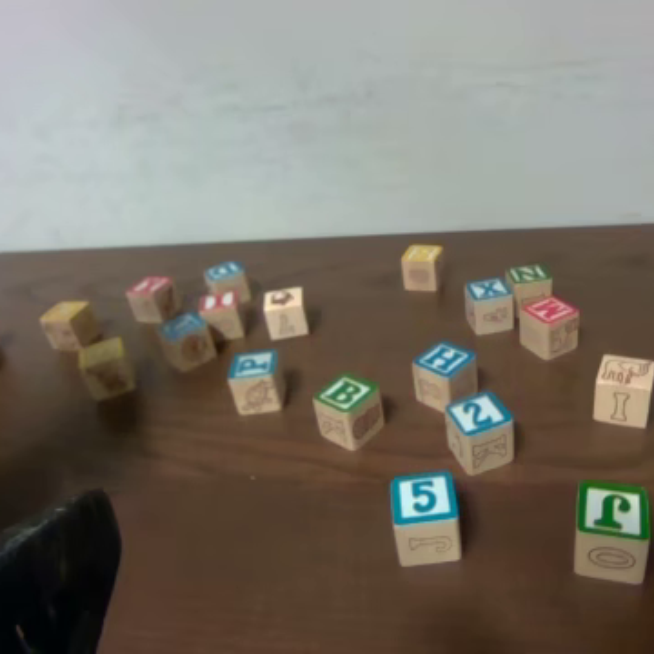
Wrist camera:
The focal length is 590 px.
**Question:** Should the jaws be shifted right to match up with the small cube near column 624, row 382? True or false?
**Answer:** true

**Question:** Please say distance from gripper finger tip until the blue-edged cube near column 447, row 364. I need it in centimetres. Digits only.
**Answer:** 26.9

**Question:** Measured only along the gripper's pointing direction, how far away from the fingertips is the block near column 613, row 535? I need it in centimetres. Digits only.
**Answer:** 11.8

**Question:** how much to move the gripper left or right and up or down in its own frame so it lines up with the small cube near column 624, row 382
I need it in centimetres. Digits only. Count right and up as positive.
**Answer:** [12.3, -9.7]

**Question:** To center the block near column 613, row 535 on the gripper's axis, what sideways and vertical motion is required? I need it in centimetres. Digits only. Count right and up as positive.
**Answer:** [8.8, -11.4]

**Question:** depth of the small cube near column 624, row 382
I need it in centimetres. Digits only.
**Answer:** 33.1

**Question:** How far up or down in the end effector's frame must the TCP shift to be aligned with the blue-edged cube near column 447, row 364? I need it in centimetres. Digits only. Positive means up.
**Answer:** -10.2

